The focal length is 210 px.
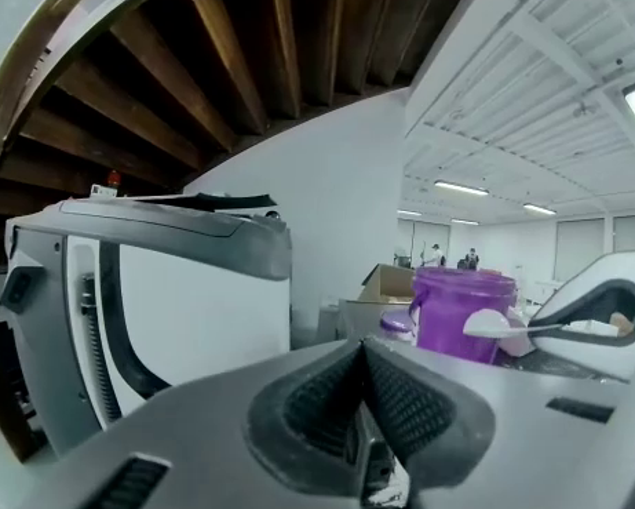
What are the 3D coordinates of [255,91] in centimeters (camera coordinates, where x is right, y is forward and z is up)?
(-41.0, 104.6, 95.7)

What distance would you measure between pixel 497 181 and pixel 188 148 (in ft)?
14.775

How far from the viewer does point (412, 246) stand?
191.73 inches

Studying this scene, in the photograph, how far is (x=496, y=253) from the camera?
167.04 inches

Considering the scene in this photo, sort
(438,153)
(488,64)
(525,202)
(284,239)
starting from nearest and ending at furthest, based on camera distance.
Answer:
1. (284,239)
2. (488,64)
3. (438,153)
4. (525,202)

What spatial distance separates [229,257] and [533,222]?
243.32 inches

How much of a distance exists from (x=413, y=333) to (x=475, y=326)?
6.01 inches

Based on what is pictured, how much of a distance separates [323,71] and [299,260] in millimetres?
1297

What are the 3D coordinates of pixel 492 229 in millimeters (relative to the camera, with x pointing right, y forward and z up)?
(4675, 4366, 615)

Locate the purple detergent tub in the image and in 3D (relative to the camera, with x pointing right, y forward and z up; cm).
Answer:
[463, 306], at (17.9, 21.8, -7.0)

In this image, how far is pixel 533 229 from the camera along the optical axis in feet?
11.053

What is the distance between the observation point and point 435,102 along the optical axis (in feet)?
4.385

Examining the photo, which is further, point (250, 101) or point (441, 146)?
point (441, 146)

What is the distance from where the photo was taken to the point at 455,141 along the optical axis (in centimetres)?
211.1

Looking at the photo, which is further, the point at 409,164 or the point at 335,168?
the point at 409,164

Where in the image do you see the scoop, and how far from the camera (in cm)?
(491, 323), 14.3 cm

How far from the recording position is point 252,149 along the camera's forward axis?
1.448 m

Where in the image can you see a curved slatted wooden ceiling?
(227, 39)

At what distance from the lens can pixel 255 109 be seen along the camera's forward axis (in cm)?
114.6

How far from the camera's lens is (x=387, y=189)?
1.556 meters
